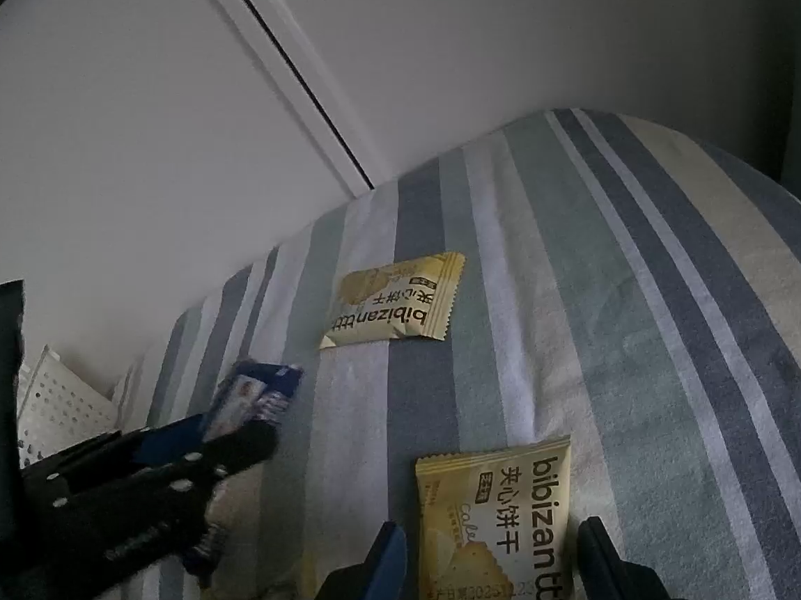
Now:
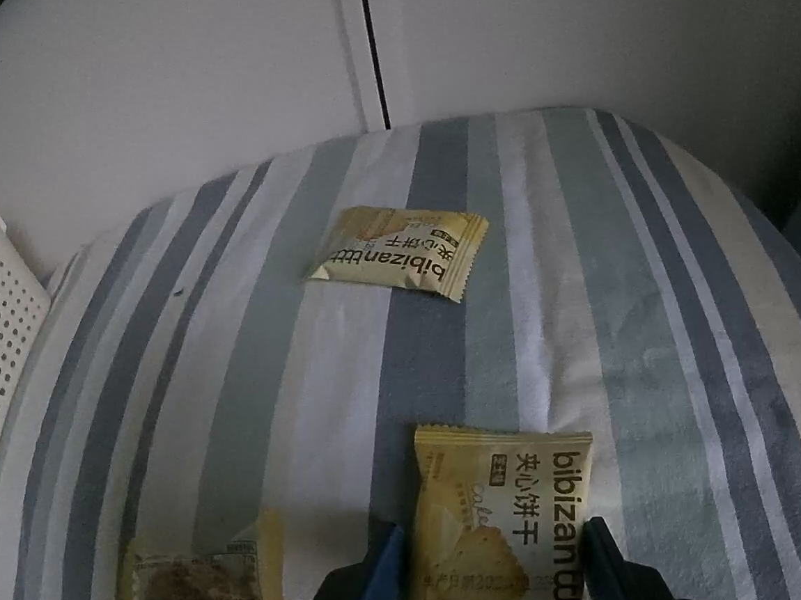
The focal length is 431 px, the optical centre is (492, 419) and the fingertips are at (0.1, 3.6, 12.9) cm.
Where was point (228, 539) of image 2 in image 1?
[274, 581]
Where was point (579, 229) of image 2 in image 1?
[548, 236]
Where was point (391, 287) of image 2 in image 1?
[387, 340]
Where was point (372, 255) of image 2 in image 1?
[362, 316]
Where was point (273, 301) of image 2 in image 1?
[296, 373]
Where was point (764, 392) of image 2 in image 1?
[762, 347]
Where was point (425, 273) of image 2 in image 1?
[408, 321]
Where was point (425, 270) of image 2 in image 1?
[407, 318]
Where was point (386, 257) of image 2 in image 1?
[373, 315]
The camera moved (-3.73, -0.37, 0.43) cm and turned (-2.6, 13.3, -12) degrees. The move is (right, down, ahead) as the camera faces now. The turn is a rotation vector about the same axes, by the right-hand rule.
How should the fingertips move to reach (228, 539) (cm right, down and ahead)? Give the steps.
Same point in image 1: (274, 581)
Lens distortion: significant, but it mostly cancels in the depth
Corrected for the turn = (274, 581) rotated by (2.6, -13.3, 12) degrees = (100, 518)
Disparity in x = 100 - 228 = -128 px
Pixels from centre = 100 - 492 = -392 px
Depth = (focal length · move right - pixels from centre · move ahead) / disparity = (431 · (-3.73) - (-392) · 0.43) / (-128) = (-1607.63 - (-168.56)) / (-128) = -1439.07 / (-128) = 11.2 cm
Right of the camera ≈ -8.2 cm
Down from the camera ≈ 3.7 cm
Offset = (right, down, depth) - fingertips = (-8.2, 3.7, 11.2) - (0.1, 3.6, 12.9) = (-8.3, 0.1, -1.7) cm
Between the fingers? no
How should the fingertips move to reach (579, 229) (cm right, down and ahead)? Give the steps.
Same point in image 1: (548, 236)
Lens distortion: significant, but it mostly cancels in the depth
Corrected for the turn = (548, 236) rotated by (2.6, -13.3, 12) degrees = (488, 221)
Disparity in x = 488 - 579 = -91 px
Pixels from centre = 488 - 492 = -4 px
Depth = (focal length · move right - pixels from centre · move ahead) / disparity = (431 · (-3.73) - (-4) · 0.43) / (-91) = (-1607.63 - (-1.72)) / (-91) = -1605.91 / (-91) = 17.6 cm
Right of the camera ≈ 3.9 cm
Down from the camera ≈ -8.5 cm
Offset = (right, down, depth) - fingertips = (3.9, -8.5, 17.6) - (0.1, 3.6, 12.9) = (3.8, -12.1, 4.7) cm
Between the fingers? no
